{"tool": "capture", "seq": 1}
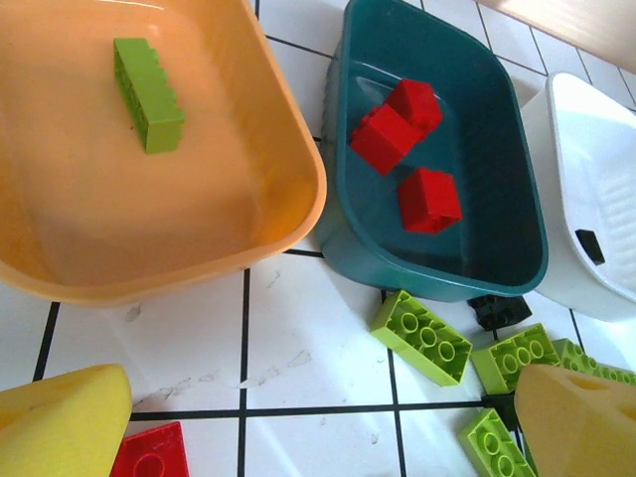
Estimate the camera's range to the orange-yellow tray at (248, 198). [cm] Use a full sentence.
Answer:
The camera sees the orange-yellow tray at (248, 198) at a depth of 26.4cm.
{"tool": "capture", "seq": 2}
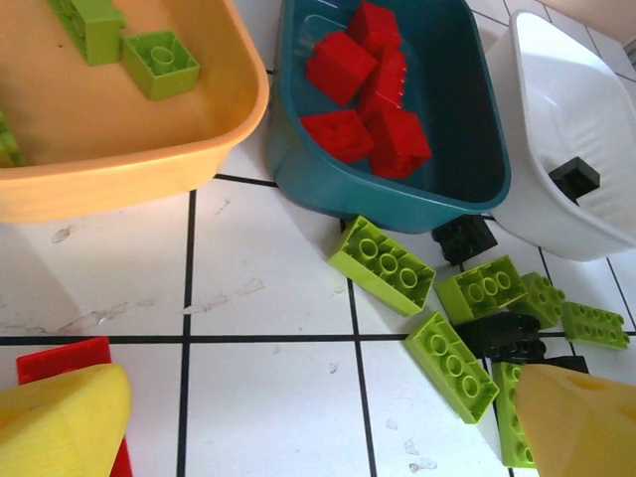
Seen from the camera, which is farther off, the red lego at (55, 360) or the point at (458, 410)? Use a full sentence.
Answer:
Seen from the camera, of the red lego at (55, 360) and the point at (458, 410) the further one is the point at (458, 410).
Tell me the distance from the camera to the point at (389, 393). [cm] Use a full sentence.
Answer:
The z-distance from the camera to the point at (389, 393) is 23.3cm.
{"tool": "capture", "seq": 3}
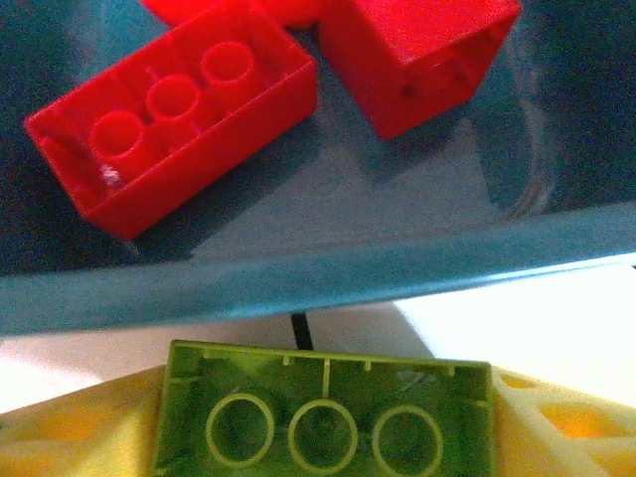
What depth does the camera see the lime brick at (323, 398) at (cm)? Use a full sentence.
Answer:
From the lens, the lime brick at (323, 398) is about 7.4cm away.
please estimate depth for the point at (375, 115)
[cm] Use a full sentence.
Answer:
The point at (375, 115) is at a depth of 10.8cm.
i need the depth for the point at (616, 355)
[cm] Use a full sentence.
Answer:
The z-distance from the camera to the point at (616, 355) is 9.6cm.
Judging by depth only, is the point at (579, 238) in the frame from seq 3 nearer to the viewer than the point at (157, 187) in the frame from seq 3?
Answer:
yep
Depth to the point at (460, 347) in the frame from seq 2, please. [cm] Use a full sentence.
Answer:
The point at (460, 347) in the frame from seq 2 is at a depth of 25.3cm.
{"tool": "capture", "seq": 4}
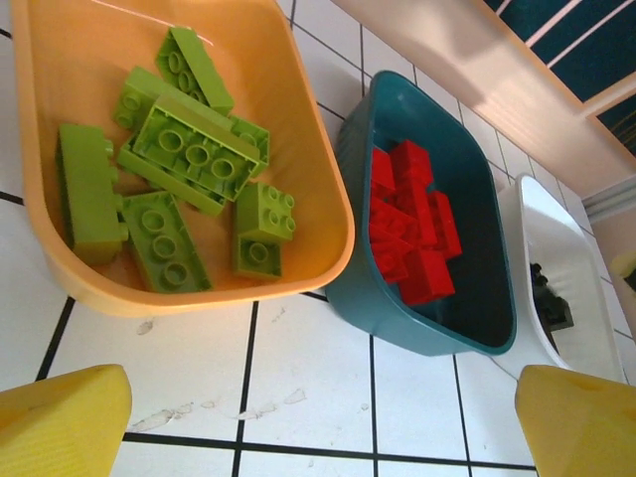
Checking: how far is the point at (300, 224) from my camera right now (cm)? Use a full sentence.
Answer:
The estimated depth of the point at (300, 224) from the camera is 26.6cm.
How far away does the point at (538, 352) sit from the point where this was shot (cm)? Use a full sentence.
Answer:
The z-distance from the camera to the point at (538, 352) is 33.4cm.
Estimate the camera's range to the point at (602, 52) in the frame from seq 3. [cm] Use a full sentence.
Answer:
The point at (602, 52) in the frame from seq 3 has a depth from the camera of 9.5cm.
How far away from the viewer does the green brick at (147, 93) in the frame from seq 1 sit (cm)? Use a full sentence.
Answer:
From the lens, the green brick at (147, 93) in the frame from seq 1 is about 22.9cm away.
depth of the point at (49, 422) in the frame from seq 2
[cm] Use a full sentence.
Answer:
The z-distance from the camera to the point at (49, 422) in the frame from seq 2 is 6.7cm.
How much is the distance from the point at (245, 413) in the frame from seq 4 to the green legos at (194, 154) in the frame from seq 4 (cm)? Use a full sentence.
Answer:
distance from the point at (245, 413) in the frame from seq 4 to the green legos at (194, 154) in the frame from seq 4 is roughly 14.9cm
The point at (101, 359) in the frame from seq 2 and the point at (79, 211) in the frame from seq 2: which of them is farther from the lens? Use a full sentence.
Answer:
Between the point at (101, 359) in the frame from seq 2 and the point at (79, 211) in the frame from seq 2, the one lying at greater depth is the point at (79, 211) in the frame from seq 2.
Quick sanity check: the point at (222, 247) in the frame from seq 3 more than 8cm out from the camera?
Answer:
yep
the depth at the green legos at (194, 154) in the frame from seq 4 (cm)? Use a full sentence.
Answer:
The scene depth at the green legos at (194, 154) in the frame from seq 4 is 22.4cm.
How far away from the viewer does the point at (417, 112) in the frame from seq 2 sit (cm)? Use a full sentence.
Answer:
The camera sees the point at (417, 112) in the frame from seq 2 at a depth of 34.5cm.
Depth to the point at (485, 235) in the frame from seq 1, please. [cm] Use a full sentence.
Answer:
The distance between the lens and the point at (485, 235) in the frame from seq 1 is 31.7cm.
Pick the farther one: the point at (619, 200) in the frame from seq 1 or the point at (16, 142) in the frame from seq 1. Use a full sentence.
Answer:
Comparing the point at (619, 200) in the frame from seq 1 with the point at (16, 142) in the frame from seq 1, the object at greater depth is the point at (619, 200) in the frame from seq 1.
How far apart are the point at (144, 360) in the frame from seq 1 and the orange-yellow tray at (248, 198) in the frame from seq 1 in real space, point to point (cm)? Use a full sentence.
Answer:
The estimated distance from the orange-yellow tray at (248, 198) in the frame from seq 1 to the point at (144, 360) in the frame from seq 1 is 11.8cm.
